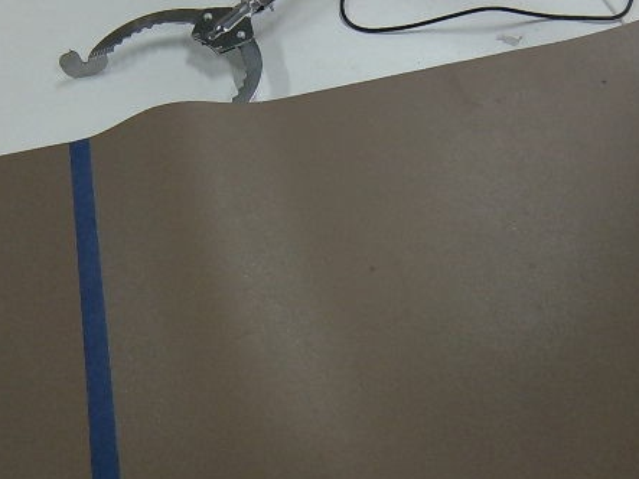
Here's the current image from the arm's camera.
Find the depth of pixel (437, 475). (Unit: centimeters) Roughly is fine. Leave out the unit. 24
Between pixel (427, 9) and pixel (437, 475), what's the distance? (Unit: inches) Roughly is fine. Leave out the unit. 17
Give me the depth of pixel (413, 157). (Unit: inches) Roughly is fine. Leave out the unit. 13
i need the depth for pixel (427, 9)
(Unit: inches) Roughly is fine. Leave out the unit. 22
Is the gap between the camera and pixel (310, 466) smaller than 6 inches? No.
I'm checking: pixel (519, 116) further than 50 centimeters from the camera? No.
